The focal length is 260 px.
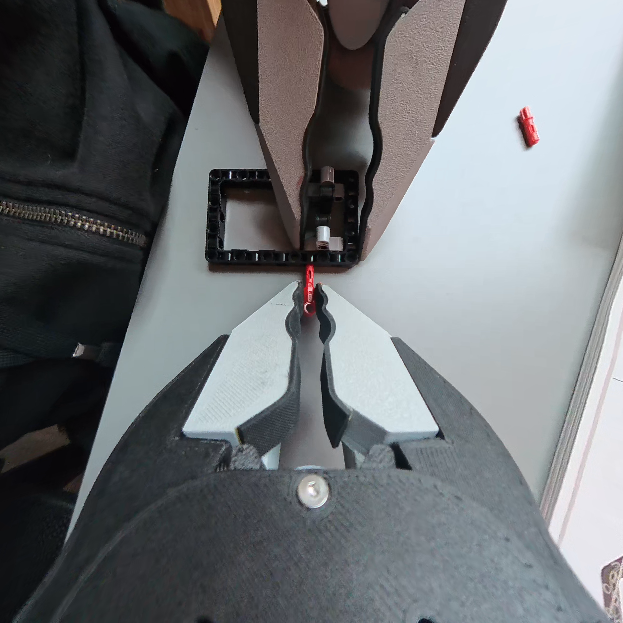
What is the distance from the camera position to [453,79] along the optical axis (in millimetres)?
99

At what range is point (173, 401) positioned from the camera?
0.234 ft

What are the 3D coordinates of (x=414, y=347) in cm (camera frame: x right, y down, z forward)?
(5.9, 2.1, 14.9)

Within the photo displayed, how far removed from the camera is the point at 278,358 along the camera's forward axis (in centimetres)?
8.6

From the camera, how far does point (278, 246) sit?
0.523 ft

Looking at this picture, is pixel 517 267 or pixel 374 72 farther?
pixel 517 267

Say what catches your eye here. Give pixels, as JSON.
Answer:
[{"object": "thin red pin", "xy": [308, 291]}]

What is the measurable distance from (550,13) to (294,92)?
213 millimetres

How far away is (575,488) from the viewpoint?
0.435 feet

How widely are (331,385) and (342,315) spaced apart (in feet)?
0.124

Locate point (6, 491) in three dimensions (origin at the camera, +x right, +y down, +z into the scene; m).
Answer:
(-0.209, 0.124, 0.179)

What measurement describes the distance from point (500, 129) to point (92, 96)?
227mm

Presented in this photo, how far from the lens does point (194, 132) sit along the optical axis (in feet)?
0.558

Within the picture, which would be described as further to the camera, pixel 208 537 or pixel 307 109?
pixel 307 109

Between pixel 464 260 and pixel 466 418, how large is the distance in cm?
11.7

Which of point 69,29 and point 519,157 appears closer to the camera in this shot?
point 69,29

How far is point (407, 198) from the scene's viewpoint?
0.529ft

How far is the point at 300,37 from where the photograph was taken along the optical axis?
3.76 inches
